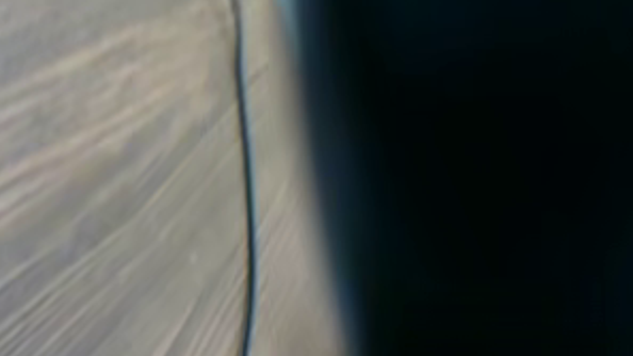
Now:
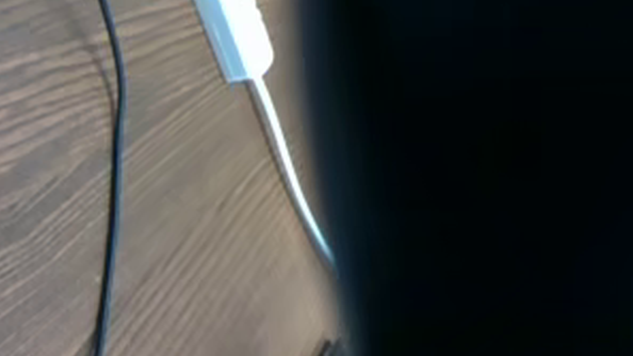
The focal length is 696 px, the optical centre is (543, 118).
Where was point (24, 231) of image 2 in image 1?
[135, 211]
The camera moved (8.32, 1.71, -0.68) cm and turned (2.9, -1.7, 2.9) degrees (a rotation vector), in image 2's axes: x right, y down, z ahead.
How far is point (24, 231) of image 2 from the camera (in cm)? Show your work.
In image 1: (135, 211)
Lens distortion: too large to triangulate
Estimated depth ~ 38.4 cm
